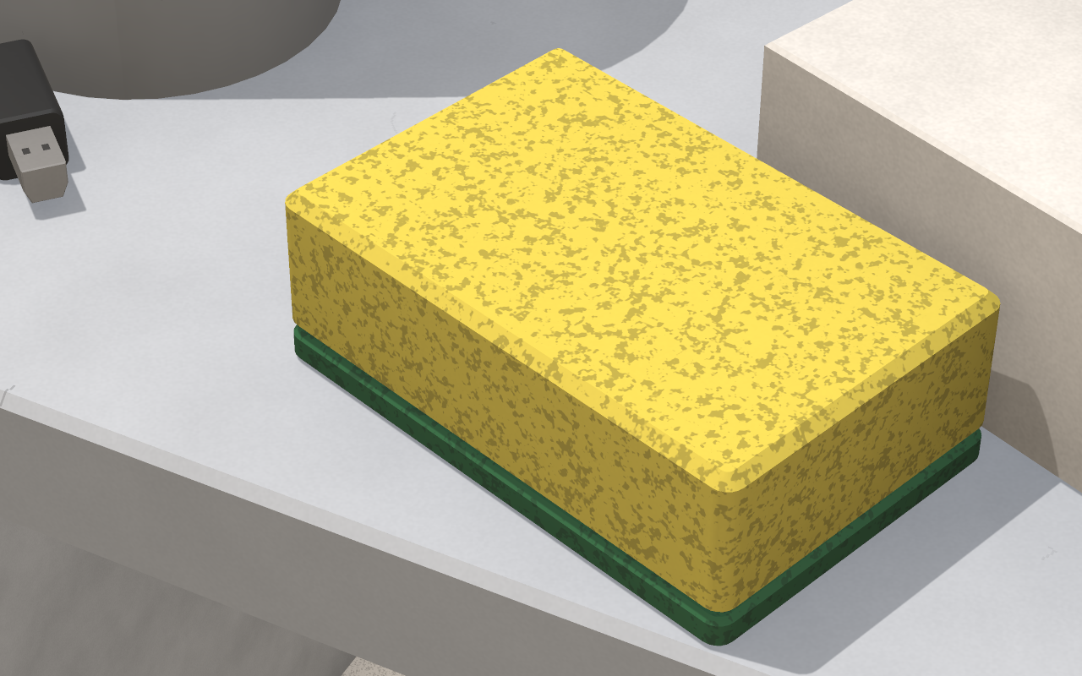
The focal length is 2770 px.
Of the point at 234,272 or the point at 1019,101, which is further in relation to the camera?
the point at 234,272

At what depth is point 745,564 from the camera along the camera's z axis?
0.40 metres

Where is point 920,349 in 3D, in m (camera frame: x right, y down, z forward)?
(0.056, 0.002, 0.409)

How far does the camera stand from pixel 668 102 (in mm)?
516

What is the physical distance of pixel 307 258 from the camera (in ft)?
1.44

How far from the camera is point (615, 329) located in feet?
1.35

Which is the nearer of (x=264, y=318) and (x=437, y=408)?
(x=437, y=408)

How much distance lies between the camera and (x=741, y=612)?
0.41m

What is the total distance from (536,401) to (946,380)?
62 mm

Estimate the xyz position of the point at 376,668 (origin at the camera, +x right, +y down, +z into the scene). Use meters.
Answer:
(-0.097, 0.195, 1.629)

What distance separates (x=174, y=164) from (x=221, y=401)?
2.64 inches

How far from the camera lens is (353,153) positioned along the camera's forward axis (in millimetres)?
503

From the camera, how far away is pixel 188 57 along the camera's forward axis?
51.2 centimetres

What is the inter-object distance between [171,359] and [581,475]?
3.30 inches

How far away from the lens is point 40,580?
49.99 inches

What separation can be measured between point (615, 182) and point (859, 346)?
2.12 inches
